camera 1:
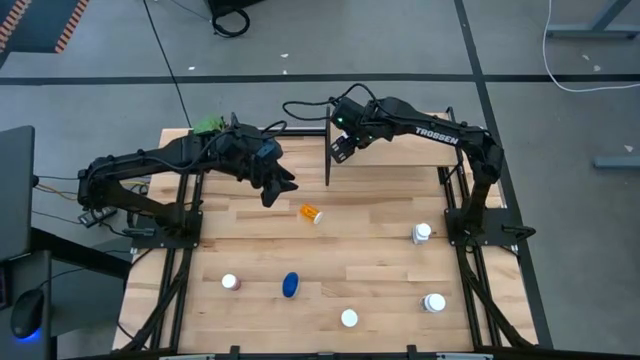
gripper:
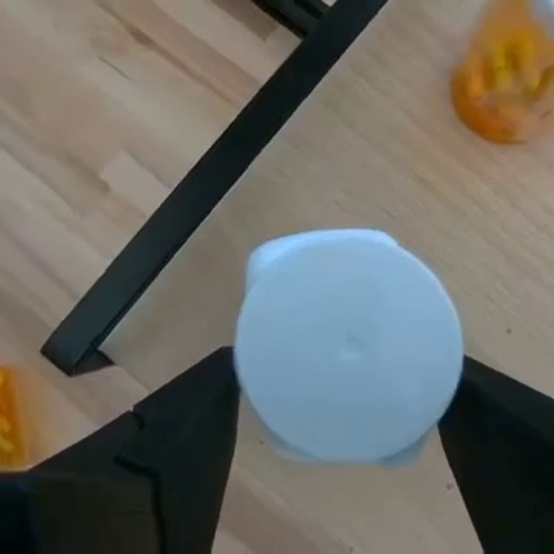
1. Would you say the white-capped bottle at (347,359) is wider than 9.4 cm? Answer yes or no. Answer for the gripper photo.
No
